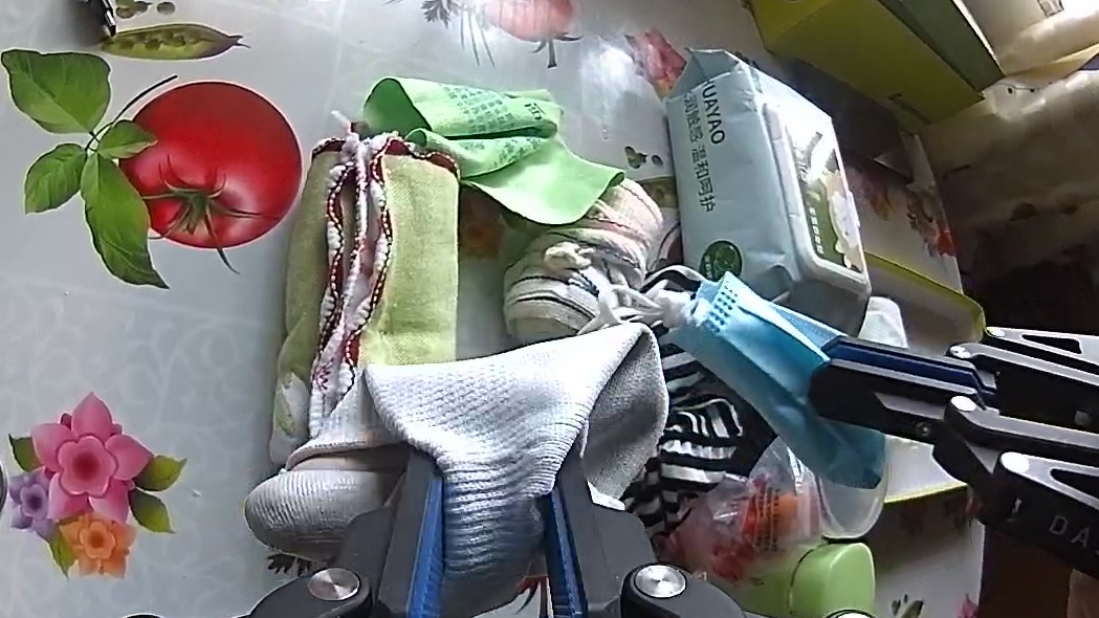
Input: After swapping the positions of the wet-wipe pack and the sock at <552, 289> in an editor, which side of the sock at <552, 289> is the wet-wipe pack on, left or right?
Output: left
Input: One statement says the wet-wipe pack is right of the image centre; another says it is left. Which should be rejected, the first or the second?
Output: the second
